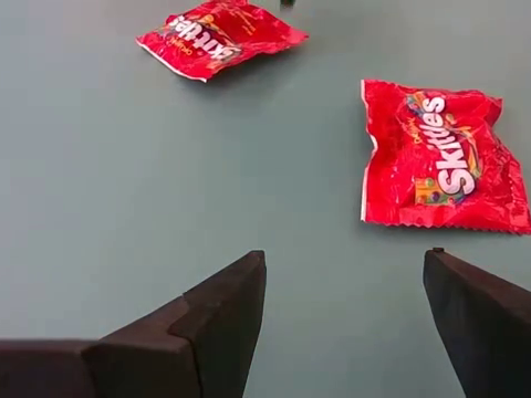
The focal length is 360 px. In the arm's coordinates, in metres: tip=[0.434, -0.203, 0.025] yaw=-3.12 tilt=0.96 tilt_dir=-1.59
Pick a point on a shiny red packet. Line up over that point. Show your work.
Shiny red packet: at (441, 181)
Where the gripper would land: (338, 291)
Error right in the picture ≈ 0.042 m
Error up in the picture ≈ 0.042 m
Picture right, in the arm's axes = (cos(yaw), sin(yaw)) = (cos(-3.12), sin(-3.12)) = (-1.000, -0.022)
Picture up, in the arm's axes = (-sin(yaw), cos(yaw)) = (0.022, -1.000)
Move = error right * picture right + error up * picture up = 0.042 * (-1.000, -0.022) + 0.042 * (0.022, -1.000) = (-0.041, -0.043) m
New position = tip + move = (0.434, -0.203) + (-0.041, -0.043) = (0.393, -0.246) m
Distance to move = sqrt((-0.041)^2 + (-0.043)^2) = 0.059 m
Lined up to begin with (within 0.02 m)? 0.059 >= 0.02, so no
